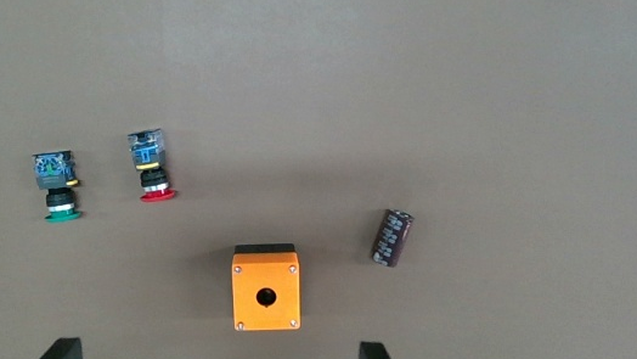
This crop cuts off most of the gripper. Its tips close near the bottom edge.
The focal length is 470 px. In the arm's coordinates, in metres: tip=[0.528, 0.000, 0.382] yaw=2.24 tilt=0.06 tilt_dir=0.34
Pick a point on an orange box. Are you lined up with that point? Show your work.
Orange box: at (265, 270)
Spot straight below the gripper: (249, 175)
Offset right in the picture ≈ 0.017 m
Offset up in the picture ≈ -0.095 m
Picture right, in the arm's axes = (cos(yaw), sin(yaw)) = (cos(2.24), sin(2.24)) = (-0.620, 0.784)
Picture up, in the arm's axes = (-sin(yaw), cos(yaw)) = (-0.784, -0.620)
Move = offset right × picture right + offset up × picture up = 0.017 × (-0.620, 0.784) + (-0.095) × (-0.784, -0.620) = (0.064, 0.072) m
New position = tip + move = (0.528, 0.000) + (0.064, 0.072) = (0.592, 0.072) m
Length of the move = √(0.064² + 0.072²) = 0.096 m
Lined up (within 0.02 m)? 0.096 ≥ 0.02, so no
